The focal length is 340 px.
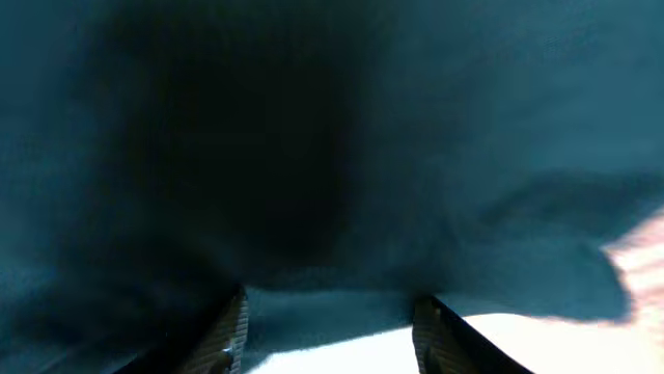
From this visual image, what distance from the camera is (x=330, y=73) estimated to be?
7.8 cm

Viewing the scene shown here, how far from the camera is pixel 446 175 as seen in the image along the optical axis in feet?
0.30

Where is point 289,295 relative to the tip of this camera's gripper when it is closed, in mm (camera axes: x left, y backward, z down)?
(12, -6, -1)

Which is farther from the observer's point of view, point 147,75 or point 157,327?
point 157,327

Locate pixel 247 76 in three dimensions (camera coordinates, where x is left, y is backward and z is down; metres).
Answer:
(0.020, -0.077, -0.025)

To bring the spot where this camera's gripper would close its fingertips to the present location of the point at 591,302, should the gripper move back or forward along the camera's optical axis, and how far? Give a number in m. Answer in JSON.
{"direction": "forward", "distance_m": 0.028}

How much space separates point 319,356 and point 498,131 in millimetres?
90

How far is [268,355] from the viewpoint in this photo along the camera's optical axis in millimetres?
111

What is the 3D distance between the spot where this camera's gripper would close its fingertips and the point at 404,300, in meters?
0.03

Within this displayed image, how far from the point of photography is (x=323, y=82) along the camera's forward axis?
0.08 meters

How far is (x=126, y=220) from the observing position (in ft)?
0.28

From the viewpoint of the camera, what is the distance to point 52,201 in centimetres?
8.2

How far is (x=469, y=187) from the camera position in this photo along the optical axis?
0.310 ft

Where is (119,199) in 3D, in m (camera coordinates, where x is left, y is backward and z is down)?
(0.054, -0.084, 0.003)

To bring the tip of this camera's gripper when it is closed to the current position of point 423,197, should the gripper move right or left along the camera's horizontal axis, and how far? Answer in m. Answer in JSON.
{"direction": "right", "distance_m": 0.026}

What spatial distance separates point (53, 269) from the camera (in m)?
0.09

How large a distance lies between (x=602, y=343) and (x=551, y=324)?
0.03 metres

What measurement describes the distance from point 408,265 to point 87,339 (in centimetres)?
9.7

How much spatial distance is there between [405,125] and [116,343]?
0.10m

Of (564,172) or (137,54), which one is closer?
(137,54)

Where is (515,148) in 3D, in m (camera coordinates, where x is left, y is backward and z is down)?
(-0.050, -0.092, -0.011)

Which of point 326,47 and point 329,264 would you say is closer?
point 326,47

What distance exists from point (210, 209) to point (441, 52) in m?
0.07

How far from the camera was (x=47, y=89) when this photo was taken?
73mm

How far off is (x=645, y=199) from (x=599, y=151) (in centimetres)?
2.8
